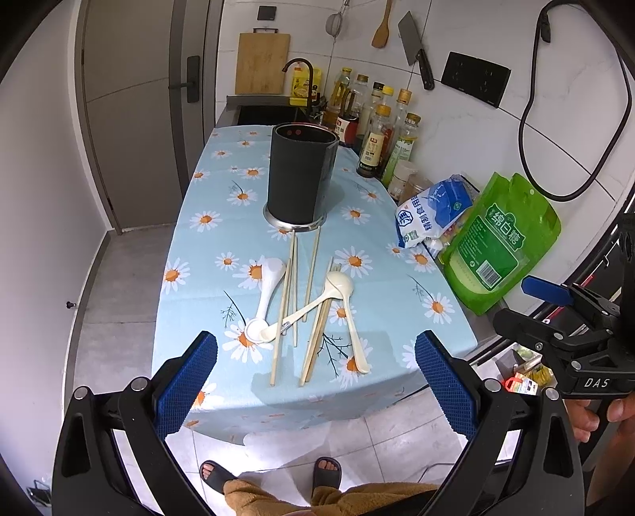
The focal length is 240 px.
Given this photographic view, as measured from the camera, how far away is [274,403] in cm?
23.6

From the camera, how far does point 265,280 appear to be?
322mm

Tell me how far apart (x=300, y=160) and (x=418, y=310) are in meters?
0.283

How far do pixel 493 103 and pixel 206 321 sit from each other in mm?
578

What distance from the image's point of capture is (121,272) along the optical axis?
1.241 m

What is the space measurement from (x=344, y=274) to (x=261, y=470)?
985mm

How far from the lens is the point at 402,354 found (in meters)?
0.298

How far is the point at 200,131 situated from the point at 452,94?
129.2 cm

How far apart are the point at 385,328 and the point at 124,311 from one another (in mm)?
1461

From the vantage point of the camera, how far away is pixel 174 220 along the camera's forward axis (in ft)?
5.038

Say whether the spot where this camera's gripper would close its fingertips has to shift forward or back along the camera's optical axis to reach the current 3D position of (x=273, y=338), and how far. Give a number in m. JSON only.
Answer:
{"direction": "forward", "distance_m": 0.151}

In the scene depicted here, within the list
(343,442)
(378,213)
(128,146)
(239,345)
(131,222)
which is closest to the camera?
(239,345)

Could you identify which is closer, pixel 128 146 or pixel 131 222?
pixel 128 146

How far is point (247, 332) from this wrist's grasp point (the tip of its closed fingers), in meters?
0.181

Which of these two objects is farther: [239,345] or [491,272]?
[491,272]

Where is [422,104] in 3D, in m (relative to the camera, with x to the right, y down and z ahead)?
(0.253, -0.396, 0.469)

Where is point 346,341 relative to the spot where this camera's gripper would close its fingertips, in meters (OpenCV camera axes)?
(0.035, 0.063, 0.170)

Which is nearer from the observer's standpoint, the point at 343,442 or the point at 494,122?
the point at 494,122

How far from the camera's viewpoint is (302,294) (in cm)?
33.9

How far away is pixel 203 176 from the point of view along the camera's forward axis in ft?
1.658

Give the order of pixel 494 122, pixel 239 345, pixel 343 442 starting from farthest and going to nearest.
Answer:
1. pixel 343 442
2. pixel 494 122
3. pixel 239 345

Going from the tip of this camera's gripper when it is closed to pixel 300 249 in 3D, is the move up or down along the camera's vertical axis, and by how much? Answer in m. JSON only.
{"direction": "up", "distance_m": 0.061}

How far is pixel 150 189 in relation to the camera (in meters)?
1.296

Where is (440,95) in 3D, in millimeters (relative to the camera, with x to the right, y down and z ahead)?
(272, -381, 404)

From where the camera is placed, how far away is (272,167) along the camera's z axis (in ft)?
1.201

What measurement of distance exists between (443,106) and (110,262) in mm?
1966

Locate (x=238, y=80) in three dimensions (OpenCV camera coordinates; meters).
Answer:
(-0.413, -0.951, 0.946)
